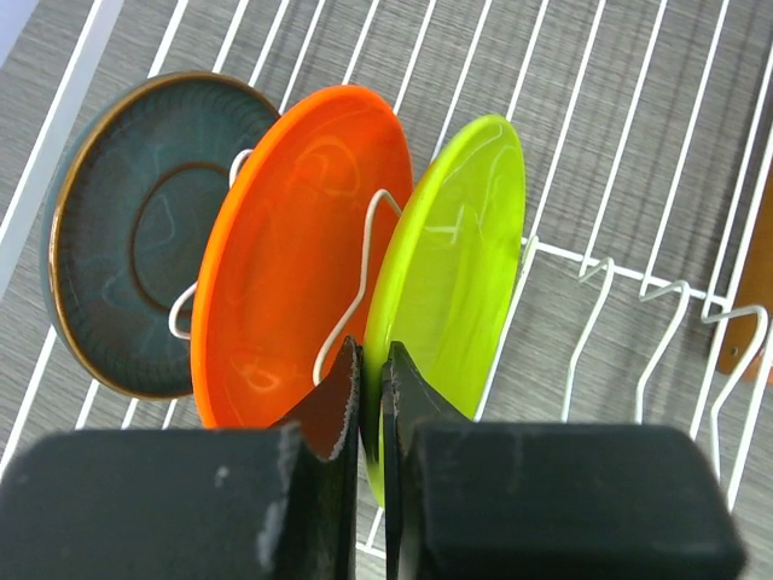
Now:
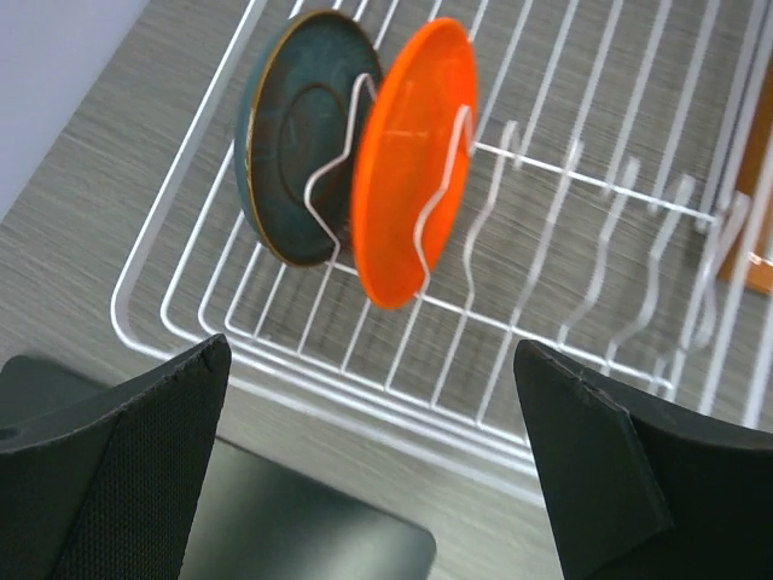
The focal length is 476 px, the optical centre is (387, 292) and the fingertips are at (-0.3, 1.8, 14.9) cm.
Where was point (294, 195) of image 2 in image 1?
[161, 305]
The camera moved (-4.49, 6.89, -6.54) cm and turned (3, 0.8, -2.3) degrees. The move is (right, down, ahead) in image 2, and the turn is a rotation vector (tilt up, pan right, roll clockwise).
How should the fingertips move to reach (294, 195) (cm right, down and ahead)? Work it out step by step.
Same point in image 1: (161, 305)
Lens distortion: small
Without the rotation = (161, 305) rotated by (-3, -0.8, 2.3) degrees = (151, 321)
Parallax in x = 151 - 294 = -143 px
Pixels from centre = 151 - 387 = -236 px
Depth = (focal length * move right - pixels from centre * move ahead) / parallax = (476 * (-4.49) - (-236) * (-6.54)) / (-143) = (-2137.24 - 1543.44) / (-143) = -3680.68 / (-143) = 25.7 cm
Right of the camera = (x - centre x) * depth / focal length = (294 - 387) * 25.7 / 476 = -5.0 cm
Down from the camera = (y - centre y) * depth / focal length = (195 - 292) * 25.7 / 476 = -5.2 cm
From the fingertips = (right, down, depth) - fingertips = (-5.0, -5.2, 25.7) - (-0.3, 1.8, 14.9) = (-4.7, -7.0, 10.8) cm
Between the fingers? no
